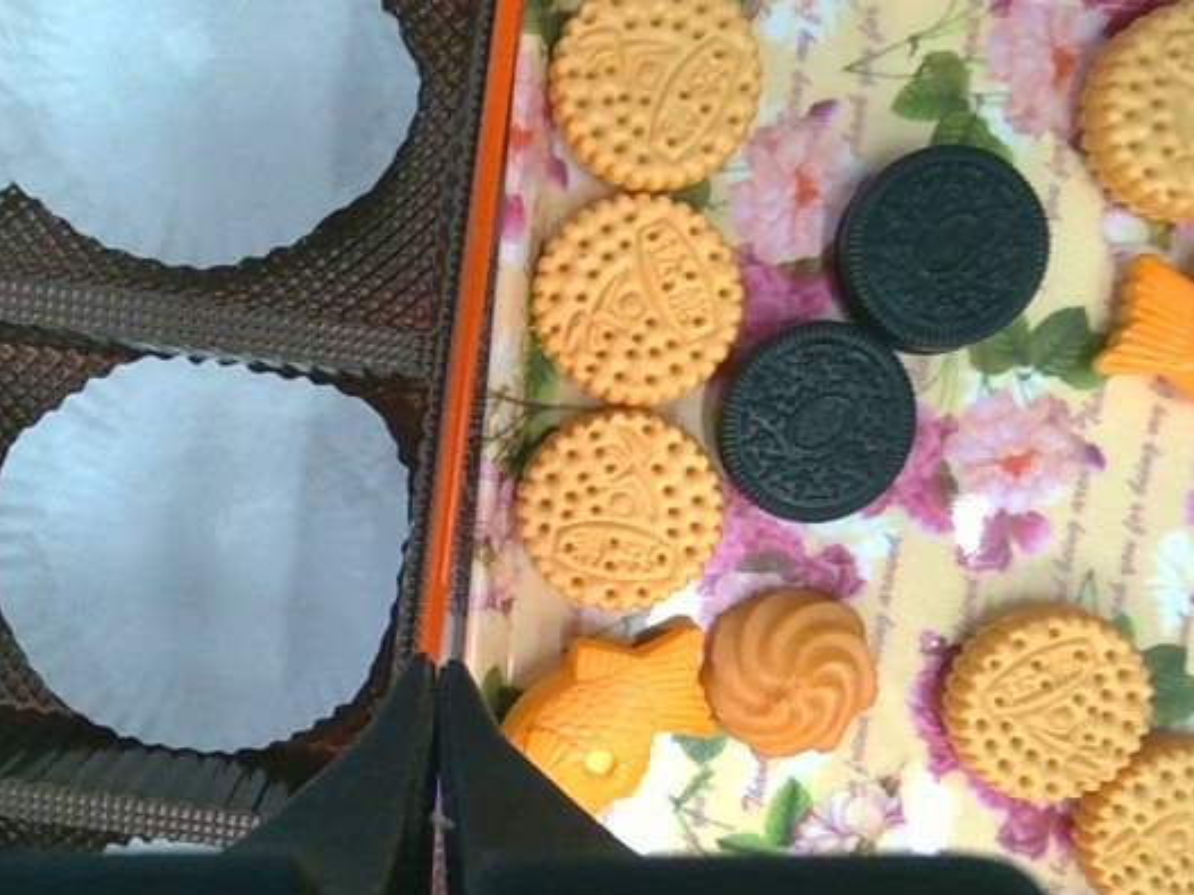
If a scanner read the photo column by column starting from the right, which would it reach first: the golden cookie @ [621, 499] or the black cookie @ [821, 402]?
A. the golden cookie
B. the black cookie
B. the black cookie
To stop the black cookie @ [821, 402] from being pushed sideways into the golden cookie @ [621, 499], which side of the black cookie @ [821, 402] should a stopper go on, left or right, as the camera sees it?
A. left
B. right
A. left
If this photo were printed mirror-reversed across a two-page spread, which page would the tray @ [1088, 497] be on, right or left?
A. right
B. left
B. left
